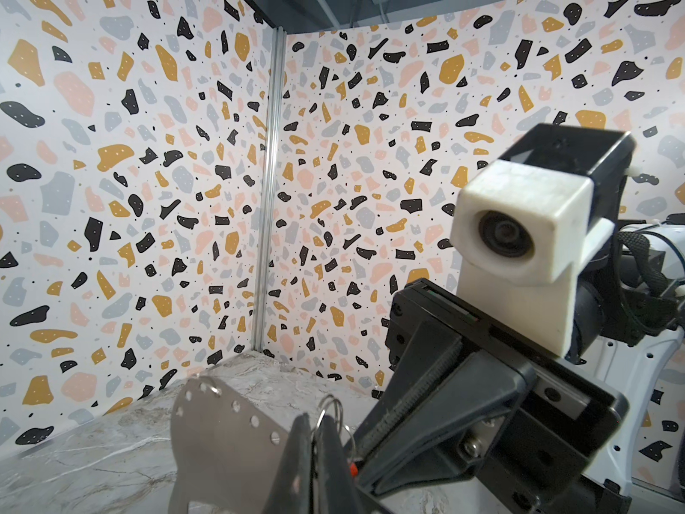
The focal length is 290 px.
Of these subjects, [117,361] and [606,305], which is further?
[117,361]

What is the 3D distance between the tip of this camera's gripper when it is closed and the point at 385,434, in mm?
38

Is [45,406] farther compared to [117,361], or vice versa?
[117,361]

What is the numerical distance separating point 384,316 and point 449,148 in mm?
442

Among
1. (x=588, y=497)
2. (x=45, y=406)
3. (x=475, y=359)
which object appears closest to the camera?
(x=475, y=359)

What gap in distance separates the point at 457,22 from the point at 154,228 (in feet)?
2.86

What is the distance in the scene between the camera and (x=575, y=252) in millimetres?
98

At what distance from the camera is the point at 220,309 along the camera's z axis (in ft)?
2.68

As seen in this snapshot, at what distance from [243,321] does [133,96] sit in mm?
620

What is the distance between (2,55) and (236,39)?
51.6 cm

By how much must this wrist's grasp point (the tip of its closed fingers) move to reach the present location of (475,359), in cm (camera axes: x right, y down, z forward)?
(6.6, -1.4, 3.7)

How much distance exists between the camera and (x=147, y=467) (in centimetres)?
42.8

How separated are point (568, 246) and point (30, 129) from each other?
0.68 metres

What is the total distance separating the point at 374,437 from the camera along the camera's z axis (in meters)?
0.11

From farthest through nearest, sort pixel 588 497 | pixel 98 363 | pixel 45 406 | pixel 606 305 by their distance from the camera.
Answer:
pixel 98 363 > pixel 45 406 > pixel 588 497 > pixel 606 305

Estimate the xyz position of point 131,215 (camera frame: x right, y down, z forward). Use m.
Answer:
(-0.445, -0.081, 0.569)

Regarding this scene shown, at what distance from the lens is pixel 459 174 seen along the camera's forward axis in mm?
758

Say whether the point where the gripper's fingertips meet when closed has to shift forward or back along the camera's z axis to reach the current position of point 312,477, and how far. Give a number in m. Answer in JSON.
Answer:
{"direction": "back", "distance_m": 0.025}

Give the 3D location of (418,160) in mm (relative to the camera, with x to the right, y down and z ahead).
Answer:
(196, -236, 795)

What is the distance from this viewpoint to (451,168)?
764 mm

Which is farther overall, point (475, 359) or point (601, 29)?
point (601, 29)

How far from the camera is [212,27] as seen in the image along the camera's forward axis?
2.315ft

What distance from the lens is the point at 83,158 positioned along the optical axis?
487mm

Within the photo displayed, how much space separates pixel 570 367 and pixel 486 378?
3.7cm

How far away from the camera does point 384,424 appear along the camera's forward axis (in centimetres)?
11.5

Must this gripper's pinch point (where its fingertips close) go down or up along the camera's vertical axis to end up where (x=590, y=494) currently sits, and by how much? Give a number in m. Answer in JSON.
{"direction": "down", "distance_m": 0.205}

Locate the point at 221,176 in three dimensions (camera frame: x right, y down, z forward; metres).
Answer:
(-0.335, -0.206, 0.774)
